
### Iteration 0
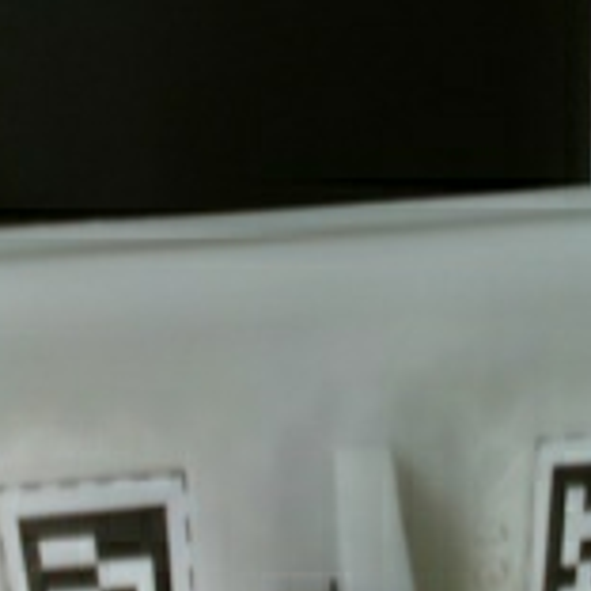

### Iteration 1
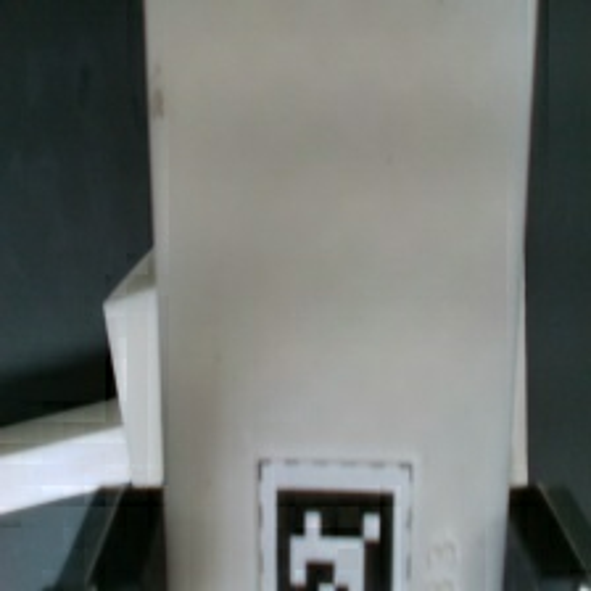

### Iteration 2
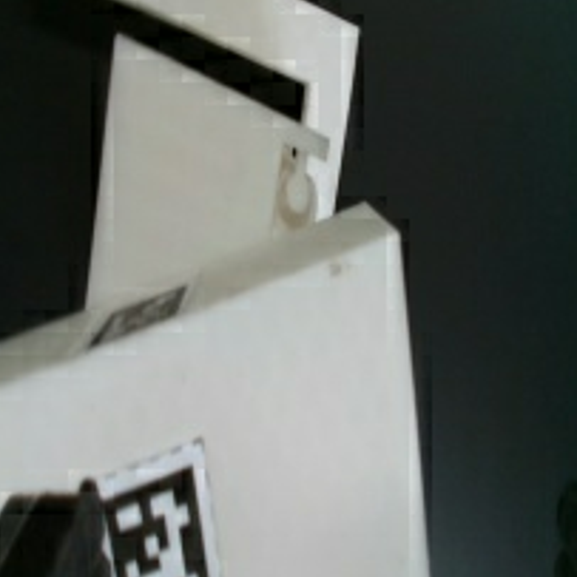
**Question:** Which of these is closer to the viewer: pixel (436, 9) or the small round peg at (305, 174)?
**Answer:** small round peg at (305, 174)

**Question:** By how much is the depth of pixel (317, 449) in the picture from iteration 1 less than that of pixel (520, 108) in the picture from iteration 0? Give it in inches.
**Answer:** 2.5

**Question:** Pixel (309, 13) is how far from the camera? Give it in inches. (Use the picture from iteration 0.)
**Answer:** 5.1

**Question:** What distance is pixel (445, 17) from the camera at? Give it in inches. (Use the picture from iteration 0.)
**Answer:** 5.1

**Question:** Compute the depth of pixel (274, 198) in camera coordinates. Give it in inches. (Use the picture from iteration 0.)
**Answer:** 5.3

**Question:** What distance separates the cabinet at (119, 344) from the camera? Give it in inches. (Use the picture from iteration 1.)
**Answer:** 6.4

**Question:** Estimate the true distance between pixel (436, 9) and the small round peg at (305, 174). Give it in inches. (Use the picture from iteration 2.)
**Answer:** 6.5

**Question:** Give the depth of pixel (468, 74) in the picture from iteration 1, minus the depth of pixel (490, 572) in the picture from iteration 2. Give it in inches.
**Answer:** -9.0

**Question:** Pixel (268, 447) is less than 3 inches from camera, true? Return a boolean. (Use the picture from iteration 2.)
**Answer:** False

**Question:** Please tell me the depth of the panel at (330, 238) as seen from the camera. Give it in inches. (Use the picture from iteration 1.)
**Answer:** 2.6

